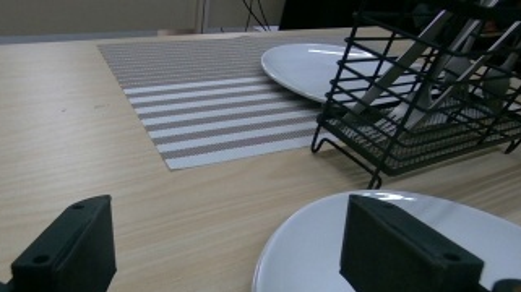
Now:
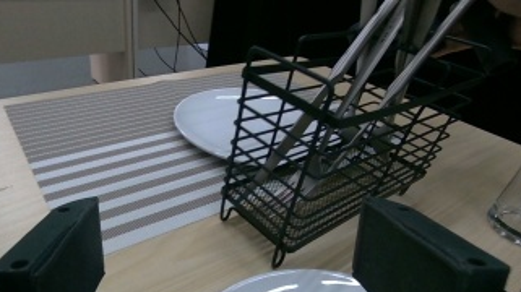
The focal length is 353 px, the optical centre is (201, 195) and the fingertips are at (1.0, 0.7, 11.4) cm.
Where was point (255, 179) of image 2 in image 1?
[354, 111]
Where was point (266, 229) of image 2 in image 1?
[368, 153]
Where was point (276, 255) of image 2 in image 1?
[374, 180]
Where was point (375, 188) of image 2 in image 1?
[484, 136]
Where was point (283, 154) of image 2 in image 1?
[385, 87]
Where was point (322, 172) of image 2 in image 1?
[432, 103]
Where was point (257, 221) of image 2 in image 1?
[357, 146]
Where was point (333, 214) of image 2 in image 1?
[437, 153]
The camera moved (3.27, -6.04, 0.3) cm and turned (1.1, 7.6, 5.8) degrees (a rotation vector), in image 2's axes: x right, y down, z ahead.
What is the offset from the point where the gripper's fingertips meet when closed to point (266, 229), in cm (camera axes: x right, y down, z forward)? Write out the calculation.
Same point in image 1: (368, 153)
Lens distortion: small
Corrected for the turn = (368, 153) rotated by (-1.1, -7.6, -5.8) degrees = (309, 148)
Parallax in y = 148 − 229 = -81 px
Pixels from centre = 148 − 195 = -47 px
Depth = (focal length × move down − pixels from centre × move ahead) ÷ parallax = (353 × (-6.04) − (-47) × 0.3) ÷ (-81) = (-2132.12 − (-14.1)) ÷ (-81) = -2118.02 ÷ (-81) = 26.1 cm
Right of the camera = (x − centre x) × depth ÷ focal length = (266 − 201) × 26.1 ÷ 353 = 4.8 cm
Down from the camera = (y − centre y) × depth ÷ focal length = (229 − 195) × 26.1 ÷ 353 = 2.5 cm
Offset = (right, down, depth) − fingertips = (4.8, 2.5, 26.1) − (1.0, 0.7, 11.4) = (3.8, 1.8, 14.7) cm
Would closing now pinch that exact spot? no
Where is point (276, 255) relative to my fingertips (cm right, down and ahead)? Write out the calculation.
Same point in image 1: (374, 180)
Lens distortion: small
Corrected for the turn = (374, 180) rotated by (-1.1, -7.6, -5.8) degrees = (317, 173)
Parallax in y = 173 − 255 = -82 px
Pixels from centre = 173 − 195 = -22 px
Depth = (focal length × move down − pixels from centre × move ahead) ÷ parallax = (353 × (-6.04) − (-22) × 0.3) ÷ (-82) = (-2132.12 − (-6.6)) ÷ (-82) = -2125.52 ÷ (-82) = 25.9 cm
Right of the camera = (x − centre x) × depth ÷ focal length = (276 − 201) × 25.9 ÷ 353 = 5.5 cm
Down from the camera = (y − centre y) × depth ÷ focal length = (255 − 195) × 25.9 ÷ 353 = 4.4 cm
Offset = (right, down, depth) − fingertips = (5.5, 4.4, 25.9) − (1.0, 0.7, 11.4) = (4.5, 3.7, 14.5) cm
Would closing now pinch that exact spot? no
